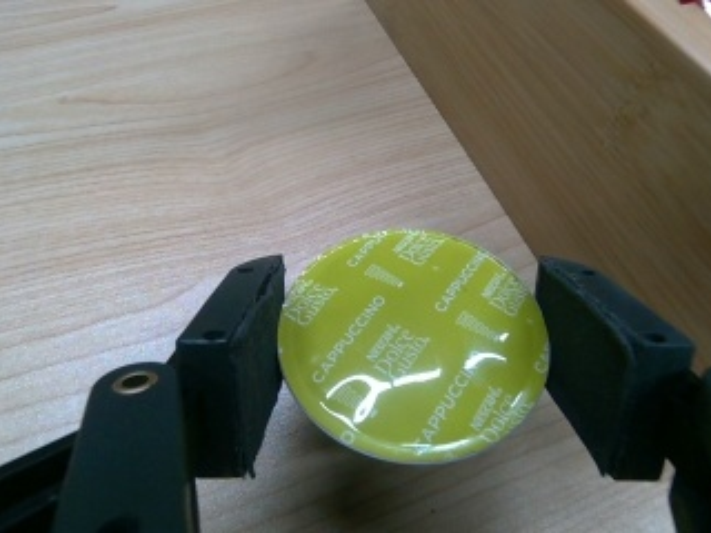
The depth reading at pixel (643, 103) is 9.7cm.
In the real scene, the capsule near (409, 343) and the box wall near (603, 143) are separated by 7.0cm, point to point.
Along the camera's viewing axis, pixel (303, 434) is 12.2cm out.
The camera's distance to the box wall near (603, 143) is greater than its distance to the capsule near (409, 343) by 2.9cm.
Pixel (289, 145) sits 17.3cm from the camera.
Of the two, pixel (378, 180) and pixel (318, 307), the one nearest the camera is pixel (318, 307).
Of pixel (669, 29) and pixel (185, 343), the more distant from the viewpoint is pixel (669, 29).
